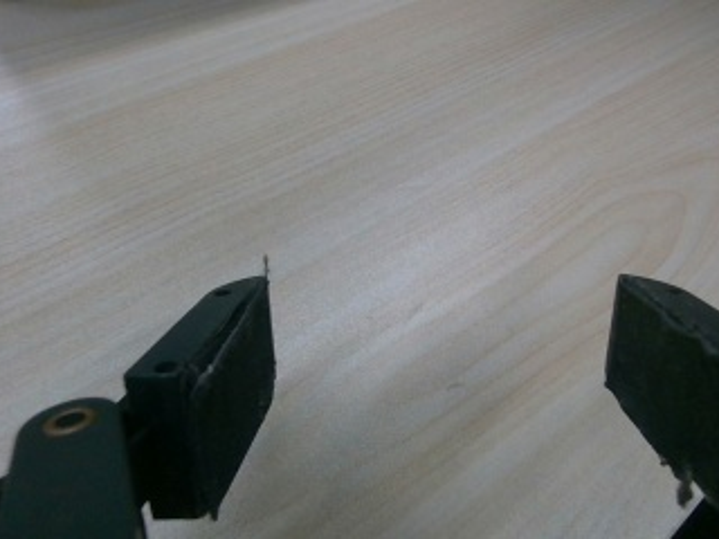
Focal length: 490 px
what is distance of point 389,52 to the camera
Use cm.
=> Point 389,52 sits about 18.4 centimeters away.
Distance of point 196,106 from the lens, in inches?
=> I'd say 6.4 inches.
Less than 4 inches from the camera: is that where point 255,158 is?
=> No.
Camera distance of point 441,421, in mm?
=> Looks like 119 millimeters.
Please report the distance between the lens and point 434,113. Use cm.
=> Its depth is about 17.0 centimeters.
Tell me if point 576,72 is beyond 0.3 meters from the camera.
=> No.
